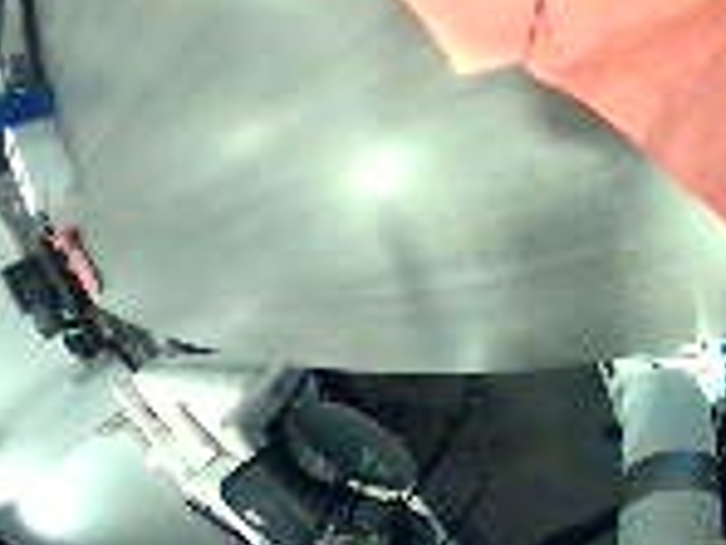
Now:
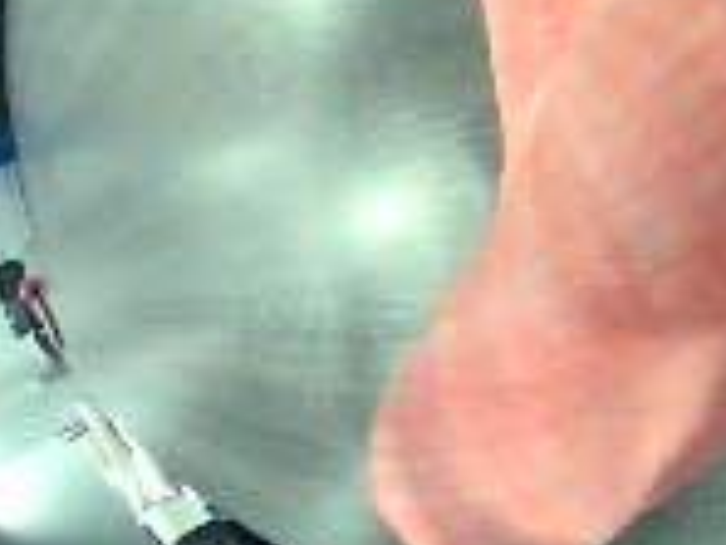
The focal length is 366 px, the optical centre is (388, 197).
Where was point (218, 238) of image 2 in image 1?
[265, 36]
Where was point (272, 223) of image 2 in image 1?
[299, 7]
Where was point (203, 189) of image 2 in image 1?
[255, 10]
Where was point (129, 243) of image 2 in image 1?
[192, 88]
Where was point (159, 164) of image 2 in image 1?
[222, 11]
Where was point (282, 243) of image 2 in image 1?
[305, 16]
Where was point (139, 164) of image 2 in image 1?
[205, 21]
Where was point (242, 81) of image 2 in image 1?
out of view
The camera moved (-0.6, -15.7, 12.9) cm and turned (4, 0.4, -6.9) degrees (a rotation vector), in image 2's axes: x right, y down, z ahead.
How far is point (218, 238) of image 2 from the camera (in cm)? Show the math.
Same point in image 1: (265, 36)
Lens distortion: too large to triangulate
Estimated depth ≈ 18.2 cm
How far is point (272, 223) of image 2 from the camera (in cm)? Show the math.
Same point in image 1: (299, 7)
Lens distortion: too large to triangulate
Estimated depth ≈ 15.8 cm
